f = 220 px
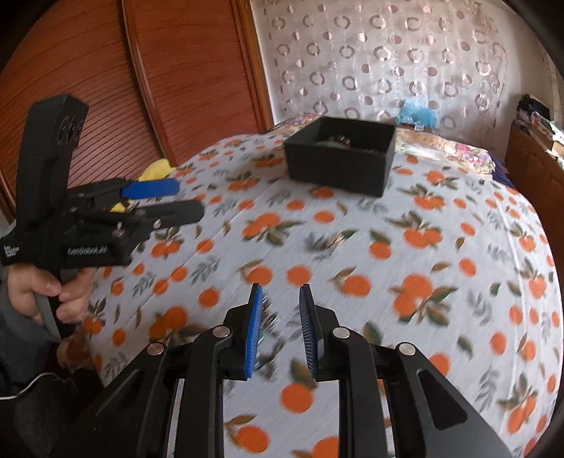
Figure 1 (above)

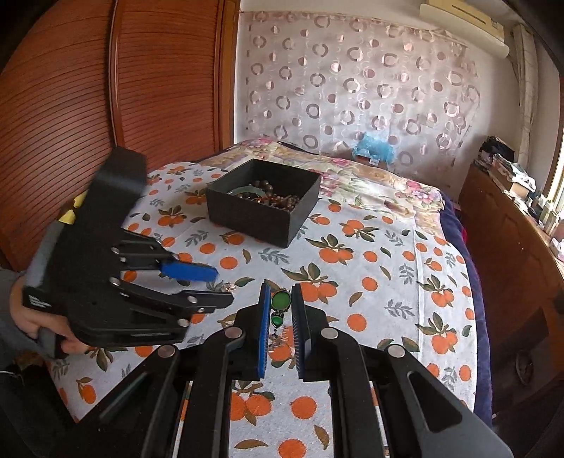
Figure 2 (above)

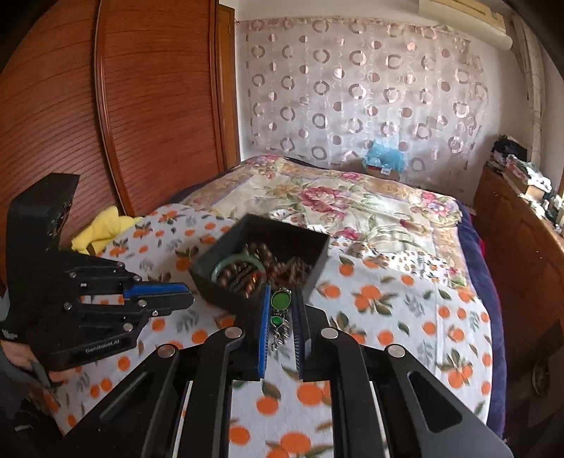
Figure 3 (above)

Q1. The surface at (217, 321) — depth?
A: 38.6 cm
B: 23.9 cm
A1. B: 23.9 cm

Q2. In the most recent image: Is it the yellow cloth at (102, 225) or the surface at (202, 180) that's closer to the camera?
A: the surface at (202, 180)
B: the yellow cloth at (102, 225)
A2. B: the yellow cloth at (102, 225)

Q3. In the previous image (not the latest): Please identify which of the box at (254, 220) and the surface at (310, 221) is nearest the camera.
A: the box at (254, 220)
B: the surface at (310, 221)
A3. A: the box at (254, 220)

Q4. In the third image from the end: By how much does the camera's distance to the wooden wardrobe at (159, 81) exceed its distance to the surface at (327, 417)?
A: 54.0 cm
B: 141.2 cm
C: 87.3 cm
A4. A: 54.0 cm

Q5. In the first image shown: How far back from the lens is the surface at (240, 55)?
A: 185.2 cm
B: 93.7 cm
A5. B: 93.7 cm

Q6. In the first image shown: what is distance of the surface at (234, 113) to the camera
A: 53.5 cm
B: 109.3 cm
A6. B: 109.3 cm

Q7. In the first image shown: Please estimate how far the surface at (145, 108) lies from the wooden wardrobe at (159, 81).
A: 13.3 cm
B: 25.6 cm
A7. A: 13.3 cm

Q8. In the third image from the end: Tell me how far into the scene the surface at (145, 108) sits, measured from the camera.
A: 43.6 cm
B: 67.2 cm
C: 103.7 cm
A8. B: 67.2 cm

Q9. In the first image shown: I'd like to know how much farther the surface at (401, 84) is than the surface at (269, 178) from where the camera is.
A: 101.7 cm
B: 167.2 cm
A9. A: 101.7 cm

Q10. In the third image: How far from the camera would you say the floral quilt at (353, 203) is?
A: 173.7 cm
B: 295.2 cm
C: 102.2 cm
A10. C: 102.2 cm

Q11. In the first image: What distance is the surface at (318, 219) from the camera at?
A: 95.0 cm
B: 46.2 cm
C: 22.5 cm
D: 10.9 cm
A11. C: 22.5 cm

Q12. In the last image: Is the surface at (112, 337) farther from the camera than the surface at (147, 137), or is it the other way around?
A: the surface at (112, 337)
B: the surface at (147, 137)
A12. B: the surface at (147, 137)

